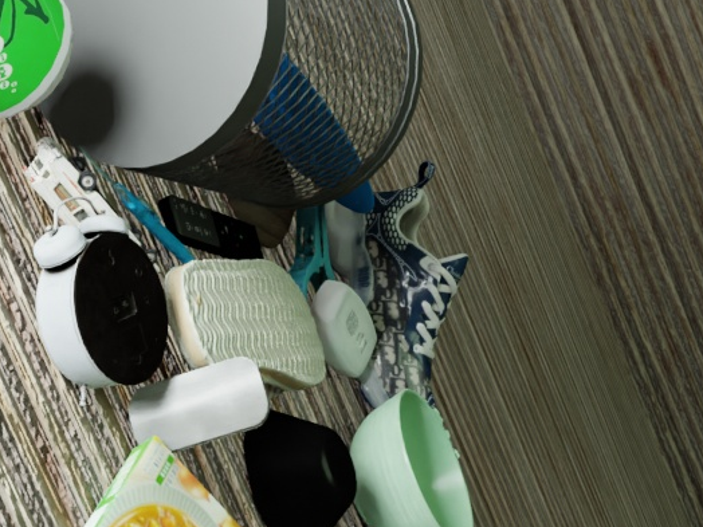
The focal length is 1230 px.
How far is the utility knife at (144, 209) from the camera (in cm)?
85.6
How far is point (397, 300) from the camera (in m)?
1.168
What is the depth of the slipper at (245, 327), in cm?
93.4
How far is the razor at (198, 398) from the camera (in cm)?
83.9
